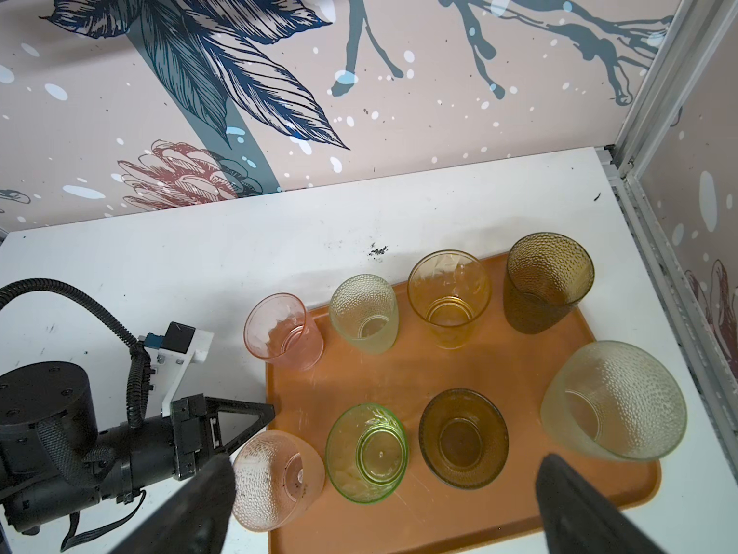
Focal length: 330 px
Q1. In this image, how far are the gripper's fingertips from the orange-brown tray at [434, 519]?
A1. ~11.0 in

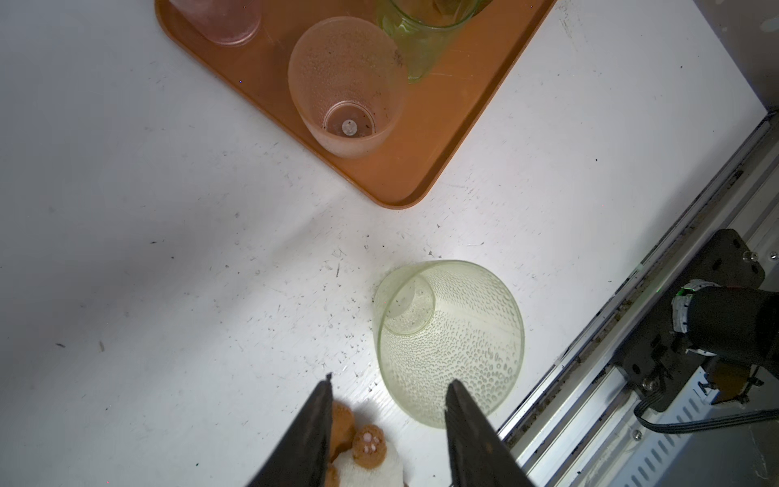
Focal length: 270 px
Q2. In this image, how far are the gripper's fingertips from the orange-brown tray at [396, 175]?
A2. ~7.5 in

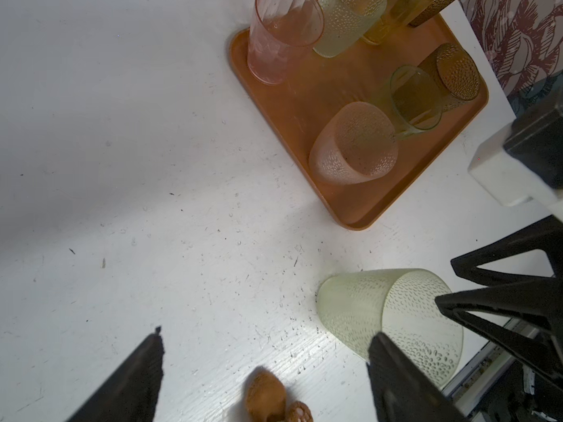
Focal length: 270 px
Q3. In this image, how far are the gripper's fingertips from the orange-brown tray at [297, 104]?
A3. ~11.6 in

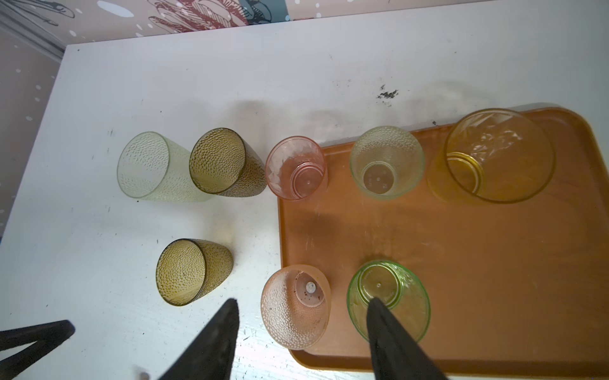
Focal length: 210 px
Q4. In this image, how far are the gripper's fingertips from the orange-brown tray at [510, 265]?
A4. ~11.2 in

